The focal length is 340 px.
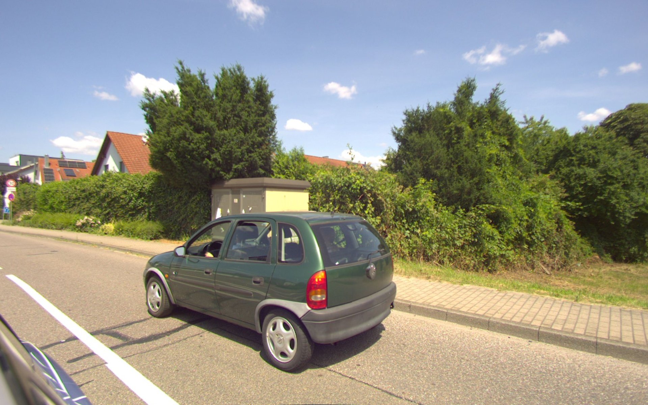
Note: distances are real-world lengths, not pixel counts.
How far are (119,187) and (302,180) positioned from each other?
961 cm

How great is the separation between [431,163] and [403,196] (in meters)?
5.30

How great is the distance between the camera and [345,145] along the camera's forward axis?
826 centimetres

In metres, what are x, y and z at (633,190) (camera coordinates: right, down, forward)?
(17.34, -0.57, 18.58)

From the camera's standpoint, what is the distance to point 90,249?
1278cm

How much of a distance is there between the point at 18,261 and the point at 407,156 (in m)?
14.8

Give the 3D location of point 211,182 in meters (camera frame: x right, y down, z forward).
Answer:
(-3.94, -0.68, 12.33)

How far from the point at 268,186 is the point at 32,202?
28194 millimetres

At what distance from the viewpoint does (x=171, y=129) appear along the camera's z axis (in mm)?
11134

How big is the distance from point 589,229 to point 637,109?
17.1m

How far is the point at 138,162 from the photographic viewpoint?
94.6 ft

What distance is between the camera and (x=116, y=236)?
1599 centimetres

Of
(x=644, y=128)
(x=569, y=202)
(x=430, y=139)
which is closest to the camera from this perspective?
(x=430, y=139)

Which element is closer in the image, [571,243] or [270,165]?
[270,165]

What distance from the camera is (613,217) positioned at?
1843 centimetres

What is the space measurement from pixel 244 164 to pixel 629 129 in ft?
110

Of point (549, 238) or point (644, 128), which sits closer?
point (549, 238)

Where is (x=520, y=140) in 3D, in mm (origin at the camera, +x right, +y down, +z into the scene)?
(8282, -2412, 13842)

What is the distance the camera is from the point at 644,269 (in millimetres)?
17756

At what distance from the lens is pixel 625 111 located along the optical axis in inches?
1146

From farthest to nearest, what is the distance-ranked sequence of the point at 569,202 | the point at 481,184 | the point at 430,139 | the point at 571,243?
the point at 569,202 > the point at 571,243 > the point at 430,139 > the point at 481,184

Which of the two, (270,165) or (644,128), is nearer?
(270,165)

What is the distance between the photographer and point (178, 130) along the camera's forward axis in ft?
36.0
